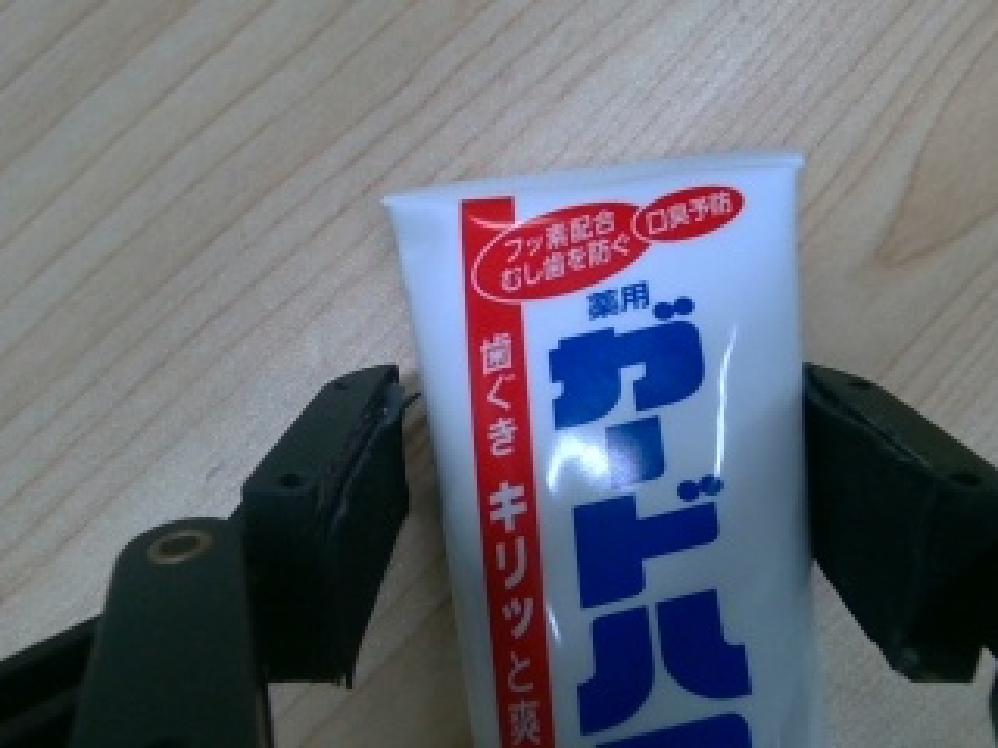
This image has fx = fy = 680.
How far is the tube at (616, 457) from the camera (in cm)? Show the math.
Actual size ≈ 4.5 cm
Endpoints: (439, 464), (803, 450)
Size in the image = √((803 − 439)² + (464 − 450)²) = 364 px
Distance from the camera = focal length × actual size ÷ size in the image = 680 × 4.5 ÷ 364 = 8.4 cm
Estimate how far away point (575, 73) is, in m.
0.111
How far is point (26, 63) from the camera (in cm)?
11.2
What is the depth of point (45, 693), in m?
0.060
